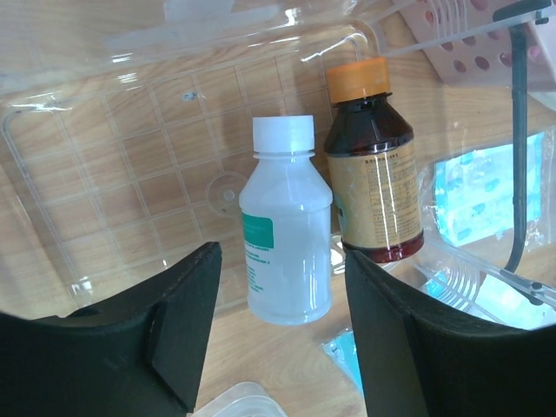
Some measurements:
Question: Gripper needs to go left or right to reach the brown bottle @ (369, 151)?
A) left
B) right
Answer: B

Question: Given the gripper's current pointing direction, how far ahead of the fingertips is the brown bottle @ (369, 151)?
A) 3 centimetres
B) 4 centimetres
Answer: B

